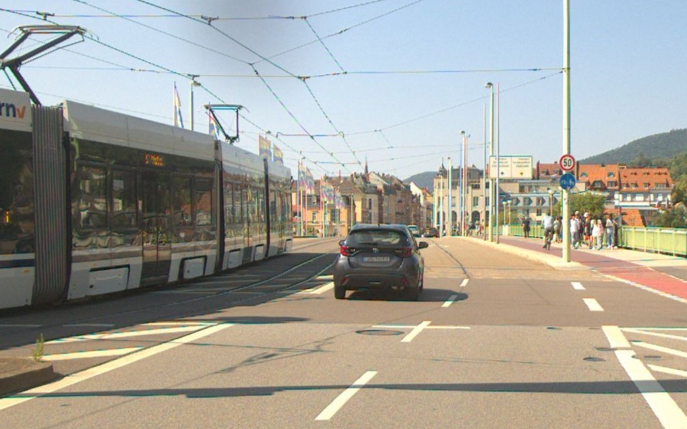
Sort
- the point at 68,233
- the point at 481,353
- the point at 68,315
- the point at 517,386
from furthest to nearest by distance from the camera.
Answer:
1. the point at 68,233
2. the point at 68,315
3. the point at 481,353
4. the point at 517,386

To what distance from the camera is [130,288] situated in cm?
2200

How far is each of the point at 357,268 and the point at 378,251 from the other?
548 millimetres

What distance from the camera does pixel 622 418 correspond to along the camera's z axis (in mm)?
8385

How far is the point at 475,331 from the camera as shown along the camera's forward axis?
15426 mm

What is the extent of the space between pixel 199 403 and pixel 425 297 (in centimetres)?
1306

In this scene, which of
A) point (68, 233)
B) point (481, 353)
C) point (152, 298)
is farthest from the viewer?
point (152, 298)

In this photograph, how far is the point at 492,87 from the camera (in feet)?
245

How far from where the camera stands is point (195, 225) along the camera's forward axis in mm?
26183

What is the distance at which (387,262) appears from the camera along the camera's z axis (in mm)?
20837

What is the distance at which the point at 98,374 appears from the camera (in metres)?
11.0

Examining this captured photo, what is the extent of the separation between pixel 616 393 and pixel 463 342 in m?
4.28

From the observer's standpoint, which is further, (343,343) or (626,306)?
(626,306)

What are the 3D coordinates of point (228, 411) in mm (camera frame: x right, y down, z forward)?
(-931, 1536, 8793)

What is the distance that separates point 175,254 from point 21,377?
14749 mm

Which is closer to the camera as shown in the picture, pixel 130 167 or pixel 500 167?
pixel 130 167

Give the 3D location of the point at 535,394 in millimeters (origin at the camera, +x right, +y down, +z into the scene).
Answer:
(1764, 1584, 9697)

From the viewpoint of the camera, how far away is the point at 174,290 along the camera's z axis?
23730mm

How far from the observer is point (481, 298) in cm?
2184

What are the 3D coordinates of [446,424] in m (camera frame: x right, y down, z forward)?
(0.81, 1.56, 8.27)

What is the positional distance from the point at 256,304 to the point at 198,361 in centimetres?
795

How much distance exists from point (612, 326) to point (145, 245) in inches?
428

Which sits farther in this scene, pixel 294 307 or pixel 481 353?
pixel 294 307
